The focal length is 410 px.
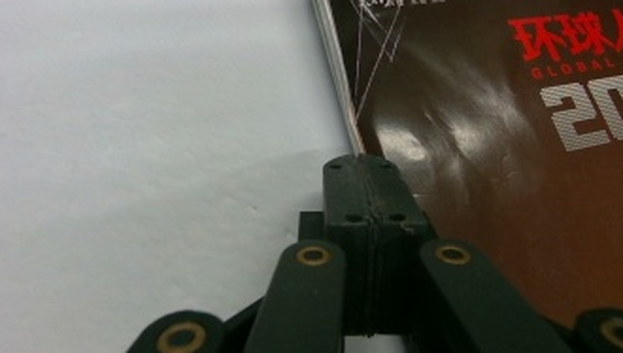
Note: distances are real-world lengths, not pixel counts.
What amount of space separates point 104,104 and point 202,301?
6.0 centimetres

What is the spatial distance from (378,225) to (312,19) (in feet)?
0.279

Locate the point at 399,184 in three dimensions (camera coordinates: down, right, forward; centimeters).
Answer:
(0.2, 1.9, 8.6)

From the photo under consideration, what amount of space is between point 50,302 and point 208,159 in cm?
4.9

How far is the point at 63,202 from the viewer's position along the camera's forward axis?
10.4 cm

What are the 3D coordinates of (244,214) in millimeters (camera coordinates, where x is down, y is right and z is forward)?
(10, -18, 110)

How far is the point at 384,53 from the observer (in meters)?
0.127

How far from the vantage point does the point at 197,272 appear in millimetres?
104

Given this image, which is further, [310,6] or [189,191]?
[310,6]

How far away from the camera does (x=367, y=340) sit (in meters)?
0.099

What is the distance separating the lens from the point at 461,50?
0.132 m

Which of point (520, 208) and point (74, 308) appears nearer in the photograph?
point (74, 308)

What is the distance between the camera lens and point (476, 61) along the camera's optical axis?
131mm

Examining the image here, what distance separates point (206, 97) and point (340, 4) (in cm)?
5.2

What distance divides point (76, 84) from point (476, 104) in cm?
11.8

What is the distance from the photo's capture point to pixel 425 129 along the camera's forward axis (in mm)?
112

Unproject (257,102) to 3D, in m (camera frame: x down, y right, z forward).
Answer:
(-0.022, -0.016, 0.119)

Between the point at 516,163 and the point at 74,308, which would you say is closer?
the point at 74,308

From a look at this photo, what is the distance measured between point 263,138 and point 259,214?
0.070 feet

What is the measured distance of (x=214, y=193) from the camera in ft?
0.360

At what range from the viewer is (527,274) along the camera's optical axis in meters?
0.111
